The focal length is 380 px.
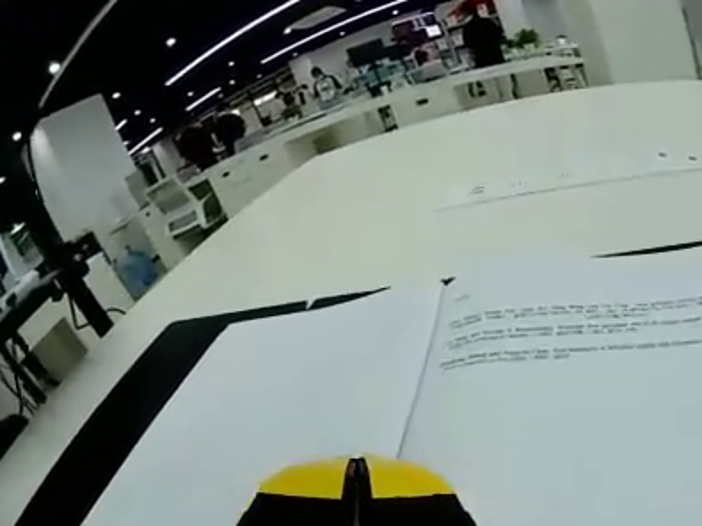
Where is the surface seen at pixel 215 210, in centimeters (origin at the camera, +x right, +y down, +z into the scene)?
(-114.5, -46.2, 304.8)

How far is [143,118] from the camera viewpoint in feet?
16.389

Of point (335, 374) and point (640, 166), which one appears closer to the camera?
point (335, 374)

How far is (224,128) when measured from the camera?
4.662 m

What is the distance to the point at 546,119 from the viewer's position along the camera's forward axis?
0.517 metres

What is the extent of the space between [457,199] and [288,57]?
6.267 metres

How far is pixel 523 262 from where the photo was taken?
0.207m

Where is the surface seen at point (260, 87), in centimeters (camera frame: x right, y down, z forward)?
(-143.3, -283.9, 547.0)

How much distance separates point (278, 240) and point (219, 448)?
0.312m

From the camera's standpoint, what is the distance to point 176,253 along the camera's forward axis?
3202mm

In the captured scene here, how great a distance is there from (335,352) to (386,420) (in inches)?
2.58

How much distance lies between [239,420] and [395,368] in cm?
9.1

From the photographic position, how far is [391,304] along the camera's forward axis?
22.0 cm

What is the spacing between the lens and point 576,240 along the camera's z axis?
0.697 ft

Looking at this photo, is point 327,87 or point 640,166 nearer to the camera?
point 640,166

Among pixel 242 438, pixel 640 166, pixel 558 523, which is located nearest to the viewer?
pixel 558 523

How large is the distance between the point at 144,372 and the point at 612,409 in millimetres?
339

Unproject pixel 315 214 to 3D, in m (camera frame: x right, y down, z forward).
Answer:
(-0.047, -0.065, 0.495)

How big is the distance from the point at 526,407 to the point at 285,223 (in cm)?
43.8

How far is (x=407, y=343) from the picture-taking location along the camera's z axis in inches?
7.11

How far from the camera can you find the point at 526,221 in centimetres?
26.0

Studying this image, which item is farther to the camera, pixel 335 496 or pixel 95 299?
pixel 95 299

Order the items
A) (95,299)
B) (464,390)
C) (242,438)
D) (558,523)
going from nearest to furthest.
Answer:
1. (558,523)
2. (464,390)
3. (242,438)
4. (95,299)
